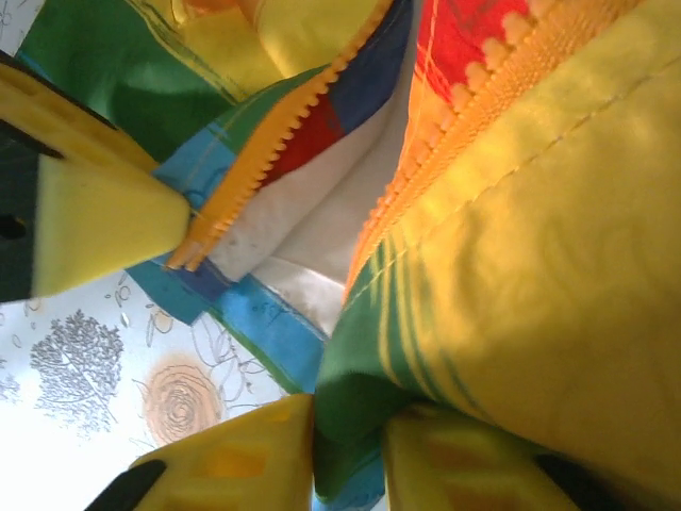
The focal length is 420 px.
* **the orange zipper teeth at pixel (259, 154) height off gripper centerline, wrist view:** 49 mm up
* **the orange zipper teeth at pixel (259, 154) sideways distance from gripper:** 23 mm left
